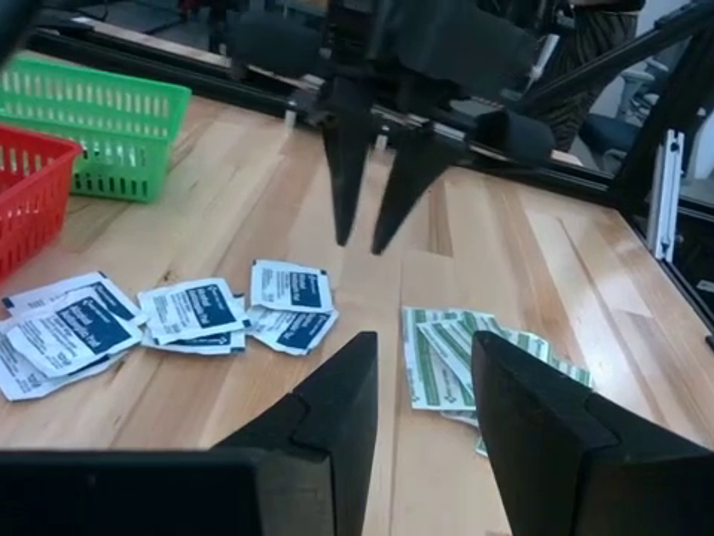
the depth at pixel [58, 177] (m)? Number only.
Answer: 0.276
does pixel [200, 359] sit further than 0.57 m away from the lens
Answer: nope
Which object lies further away from the lens, pixel [290, 496] or pixel [46, 375]?
Answer: pixel [46, 375]
Which of pixel [264, 209] and pixel [582, 411] is at the greater distance from the camera?
Answer: pixel [264, 209]
Tell me how far it is between pixel [46, 375] and pixel [58, 177]. (Unit: m) Number only.
Answer: 0.115
camera to pixel [399, 280] distance pls
(Unit: m) Number only.
Answer: 0.349
